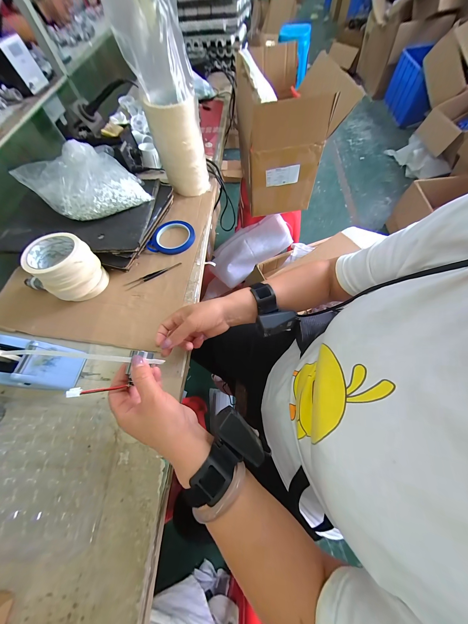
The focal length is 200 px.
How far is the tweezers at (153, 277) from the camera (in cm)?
44.8
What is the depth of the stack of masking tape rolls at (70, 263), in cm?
40.4
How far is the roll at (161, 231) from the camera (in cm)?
48.9
